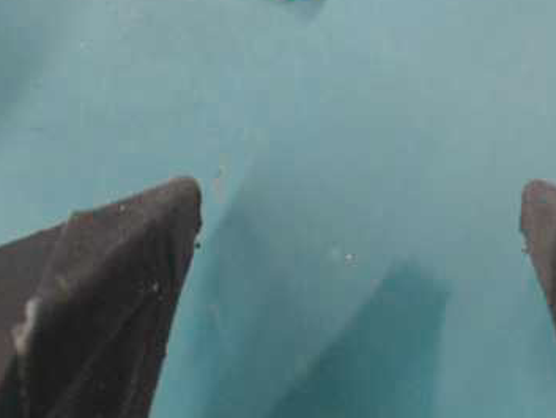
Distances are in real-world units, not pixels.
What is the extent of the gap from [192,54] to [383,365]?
0.229 feet

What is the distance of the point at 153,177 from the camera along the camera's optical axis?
0.194 metres

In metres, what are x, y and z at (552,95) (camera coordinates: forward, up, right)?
(0.205, 0.023, 0.056)

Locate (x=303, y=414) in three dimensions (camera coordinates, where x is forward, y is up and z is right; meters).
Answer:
(0.186, -0.037, 0.005)

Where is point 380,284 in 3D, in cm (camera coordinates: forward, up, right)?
(19.3, -1.4, 1.9)

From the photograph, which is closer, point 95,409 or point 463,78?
point 95,409

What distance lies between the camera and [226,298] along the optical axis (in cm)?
19.0

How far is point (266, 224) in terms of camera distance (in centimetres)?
19.4

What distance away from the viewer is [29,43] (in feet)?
0.646

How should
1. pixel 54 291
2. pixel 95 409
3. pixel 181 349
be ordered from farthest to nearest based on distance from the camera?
pixel 181 349
pixel 95 409
pixel 54 291

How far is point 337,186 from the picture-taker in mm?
197

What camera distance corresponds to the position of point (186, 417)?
18.4cm

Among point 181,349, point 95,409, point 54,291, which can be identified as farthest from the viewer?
point 181,349

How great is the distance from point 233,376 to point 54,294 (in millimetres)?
86

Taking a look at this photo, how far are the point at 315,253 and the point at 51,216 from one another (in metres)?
0.049

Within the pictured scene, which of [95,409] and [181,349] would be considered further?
[181,349]

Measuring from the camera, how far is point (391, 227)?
19.6 cm

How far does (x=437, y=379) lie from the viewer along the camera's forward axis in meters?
0.190

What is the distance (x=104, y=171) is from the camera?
19.3cm

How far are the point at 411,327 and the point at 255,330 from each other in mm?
29

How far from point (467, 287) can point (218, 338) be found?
4.8 cm

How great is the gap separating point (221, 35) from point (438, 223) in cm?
5.6

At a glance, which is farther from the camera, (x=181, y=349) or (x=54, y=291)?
(x=181, y=349)
